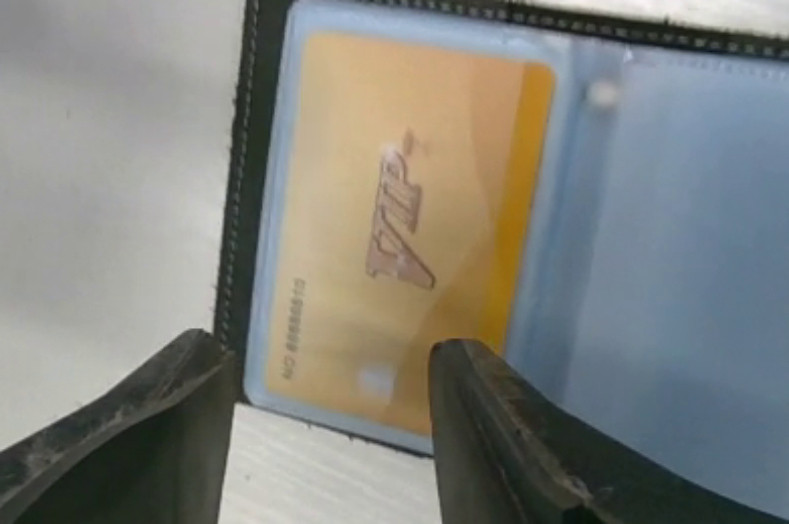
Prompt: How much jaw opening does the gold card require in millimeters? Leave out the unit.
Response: 57

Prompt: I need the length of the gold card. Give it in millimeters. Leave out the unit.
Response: 85

